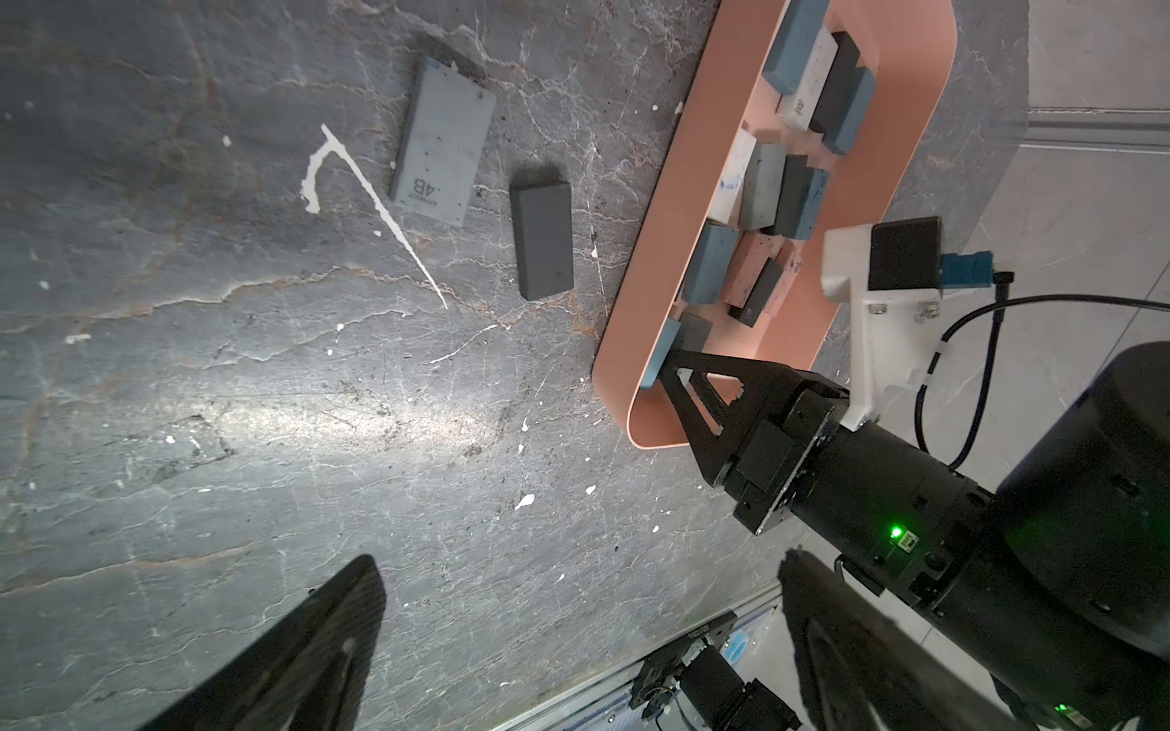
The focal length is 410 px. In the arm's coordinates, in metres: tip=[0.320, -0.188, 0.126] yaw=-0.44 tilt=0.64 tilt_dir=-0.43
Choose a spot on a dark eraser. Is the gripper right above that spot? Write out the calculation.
Dark eraser: at (543, 239)
Going straight down, the gripper lands at: (428, 377)
Offset right in the picture ≈ 0.054 m
Offset up in the picture ≈ 0.049 m
Picture right, in the arm's axes = (cos(yaw), sin(yaw)) = (cos(-0.44), sin(-0.44)) = (0.905, -0.426)
Picture up, in the arm's axes = (-sin(yaw), cos(yaw)) = (0.426, 0.905)
Move = offset right × picture right + offset up × picture up = 0.054 × (0.905, -0.426) + 0.049 × (0.426, 0.905) = (0.070, 0.021) m
Target = tip + move = (0.320, -0.188) + (0.070, 0.021) = (0.390, -0.167) m
Length of the move = √(0.070² + 0.021²) = 0.073 m
Lined up (within 0.02 m)? 0.073 ≥ 0.02, so no
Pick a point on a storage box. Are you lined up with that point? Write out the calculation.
Storage box: at (677, 209)
Going straight down, the gripper lands at: (428, 377)
Offset right in the picture ≈ 0.117 m
Offset up in the picture ≈ 0.056 m
Picture right, in the arm's axes = (cos(yaw), sin(yaw)) = (cos(-0.44), sin(-0.44)) = (0.905, -0.426)
Picture up, in the arm's axes = (-sin(yaw), cos(yaw)) = (0.426, 0.905)
Move = offset right × picture right + offset up × picture up = 0.117 × (0.905, -0.426) + 0.056 × (0.426, 0.905) = (0.130, 0.001) m
Target = tip + move = (0.320, -0.188) + (0.130, 0.001) = (0.450, -0.187) m
Length of the move = √(0.130² + 0.001²) = 0.130 m
Lined up (within 0.02 m)? 0.130 ≥ 0.02, so no
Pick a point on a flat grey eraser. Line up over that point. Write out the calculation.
Flat grey eraser: at (443, 136)
Going straight down, the gripper lands at: (428, 377)
Offset right in the picture ≈ 0.017 m
Offset up in the picture ≈ 0.086 m
Picture right, in the arm's axes = (cos(yaw), sin(yaw)) = (cos(-0.44), sin(-0.44)) = (0.905, -0.426)
Picture up, in the arm's axes = (-sin(yaw), cos(yaw)) = (0.426, 0.905)
Move = offset right × picture right + offset up × picture up = 0.017 × (0.905, -0.426) + 0.086 × (0.426, 0.905) = (0.052, 0.071) m
Target = tip + move = (0.320, -0.188) + (0.052, 0.071) = (0.372, -0.117) m
Length of the move = √(0.052² + 0.071²) = 0.088 m
Lined up before the move (within 0.02 m)? 0.088 ≥ 0.02, so no
